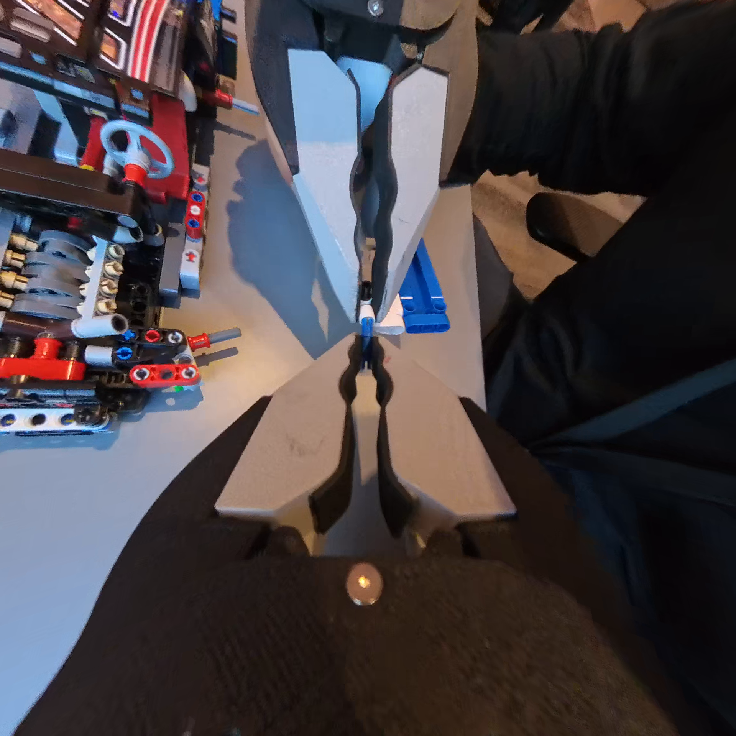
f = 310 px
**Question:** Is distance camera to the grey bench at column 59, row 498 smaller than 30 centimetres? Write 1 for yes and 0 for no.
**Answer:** 1

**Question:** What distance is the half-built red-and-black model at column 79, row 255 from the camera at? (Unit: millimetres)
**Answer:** 121

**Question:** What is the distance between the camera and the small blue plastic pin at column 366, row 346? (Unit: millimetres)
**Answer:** 136

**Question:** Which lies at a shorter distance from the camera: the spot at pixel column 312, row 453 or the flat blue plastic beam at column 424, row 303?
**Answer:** spot at pixel column 312, row 453

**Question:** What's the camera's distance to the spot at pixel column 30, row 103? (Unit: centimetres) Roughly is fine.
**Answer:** 15

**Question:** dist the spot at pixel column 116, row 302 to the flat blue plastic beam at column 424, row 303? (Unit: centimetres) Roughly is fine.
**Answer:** 14

